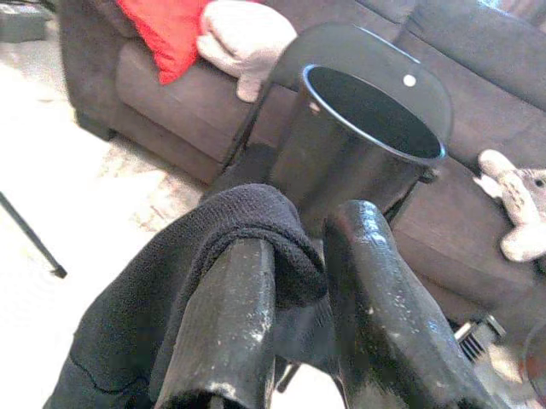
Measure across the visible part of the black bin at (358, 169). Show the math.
Real span ≈ 25.6 cm
Edges: (294, 107), (394, 204)
Apparent span = √((394 - 294)² + (204 - 107)²) = 139 px
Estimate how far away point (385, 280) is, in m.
0.06
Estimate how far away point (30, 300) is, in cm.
76.4
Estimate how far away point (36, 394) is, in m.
0.67
